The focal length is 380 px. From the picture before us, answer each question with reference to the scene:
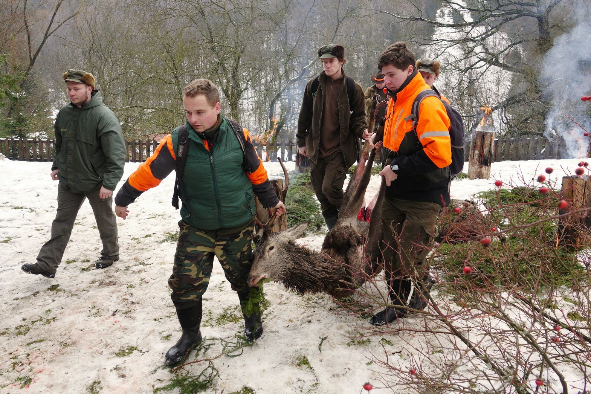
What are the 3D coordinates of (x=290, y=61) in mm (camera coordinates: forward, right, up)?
(15635, -187, 5579)

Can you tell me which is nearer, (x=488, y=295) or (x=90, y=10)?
(x=488, y=295)

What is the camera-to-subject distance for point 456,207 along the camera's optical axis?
5.12 meters

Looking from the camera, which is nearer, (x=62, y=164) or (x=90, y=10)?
(x=62, y=164)

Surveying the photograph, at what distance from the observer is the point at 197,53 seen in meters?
12.2

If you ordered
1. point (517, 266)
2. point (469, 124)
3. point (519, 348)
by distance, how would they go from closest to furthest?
point (519, 348) < point (517, 266) < point (469, 124)

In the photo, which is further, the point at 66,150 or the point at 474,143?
the point at 474,143

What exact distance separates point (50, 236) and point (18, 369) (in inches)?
137

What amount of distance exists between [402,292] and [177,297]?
185 centimetres

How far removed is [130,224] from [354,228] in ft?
13.7

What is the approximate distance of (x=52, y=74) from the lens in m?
21.2

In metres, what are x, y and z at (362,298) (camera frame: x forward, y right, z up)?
(3.90, 0.69, -1.04)

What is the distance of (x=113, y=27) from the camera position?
1748 cm

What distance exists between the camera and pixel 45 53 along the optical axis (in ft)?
71.5

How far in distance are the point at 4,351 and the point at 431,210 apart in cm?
361

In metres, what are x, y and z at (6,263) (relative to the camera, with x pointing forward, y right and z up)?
(4.71, -3.60, -0.83)

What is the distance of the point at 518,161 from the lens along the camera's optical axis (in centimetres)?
1325

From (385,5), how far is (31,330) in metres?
19.7

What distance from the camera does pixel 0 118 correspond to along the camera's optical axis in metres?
16.6

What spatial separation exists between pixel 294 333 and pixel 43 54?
2527cm

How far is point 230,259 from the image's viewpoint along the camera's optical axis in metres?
2.97

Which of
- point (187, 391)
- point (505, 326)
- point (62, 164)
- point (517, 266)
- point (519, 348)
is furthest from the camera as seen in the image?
point (62, 164)

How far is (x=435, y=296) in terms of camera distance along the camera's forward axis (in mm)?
3811
